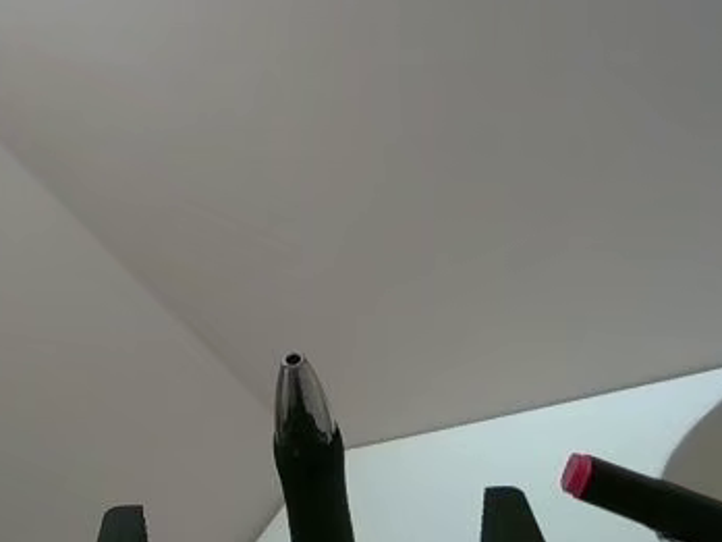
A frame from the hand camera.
Question: What is the distance between the camera and the spot at (303, 482)?
1) 13.2cm
2) 6.5cm
Answer: 1

Question: How much distance separates the camera from the spot at (546, 293)?
1) 57.2cm
2) 40.5cm
Answer: 1

Question: Please tell me the depth of the spot at (505, 428) as seen from the camera.
1) 31.4cm
2) 66.1cm
3) 45.5cm
4) 21.6cm
Answer: 2

Question: Which one's nearer, the spot at (530, 223) or the spot at (598, 119)?
1) the spot at (598, 119)
2) the spot at (530, 223)
Answer: 1

Question: Quick one: depth of the spot at (447, 254)?
1) 28.1cm
2) 59.7cm
3) 127.0cm
4) 13.2cm
Answer: 2

Question: what depth is the spot at (673, 337) at
1) 106.2cm
2) 53.8cm
3) 27.3cm
Answer: 2

